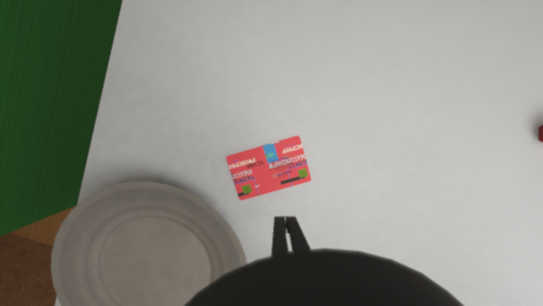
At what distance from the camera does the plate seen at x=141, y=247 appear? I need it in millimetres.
Estimated at 243 mm.
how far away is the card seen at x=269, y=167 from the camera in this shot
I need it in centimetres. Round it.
The card seen at x=269, y=167 sits about 23 cm away.
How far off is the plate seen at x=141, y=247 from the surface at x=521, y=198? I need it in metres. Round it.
It comes to 0.44 m.
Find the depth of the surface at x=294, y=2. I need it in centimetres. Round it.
It's roughly 21 cm from the lens.
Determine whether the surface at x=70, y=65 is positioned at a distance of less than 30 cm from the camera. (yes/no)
no
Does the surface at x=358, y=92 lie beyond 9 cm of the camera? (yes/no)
yes
